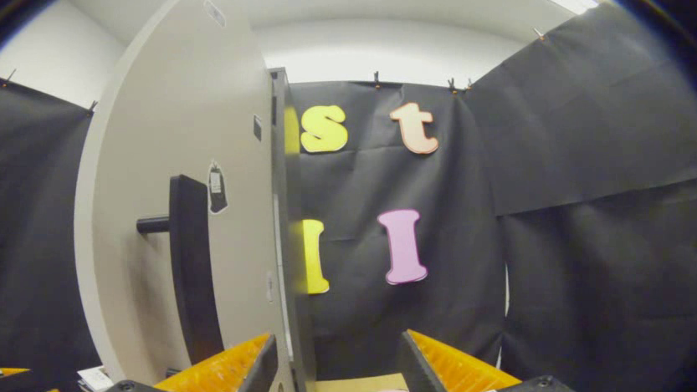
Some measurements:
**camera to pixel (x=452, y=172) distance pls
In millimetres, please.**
Approximately 1038mm.

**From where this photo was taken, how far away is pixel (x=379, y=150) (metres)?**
Approximately 1.085m.

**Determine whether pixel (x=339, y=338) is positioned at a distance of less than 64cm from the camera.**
No.

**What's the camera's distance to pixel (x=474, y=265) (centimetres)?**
Approximately 91.7cm.

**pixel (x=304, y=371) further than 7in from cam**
Yes.

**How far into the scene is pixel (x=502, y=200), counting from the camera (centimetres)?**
Approximately 92.8cm.

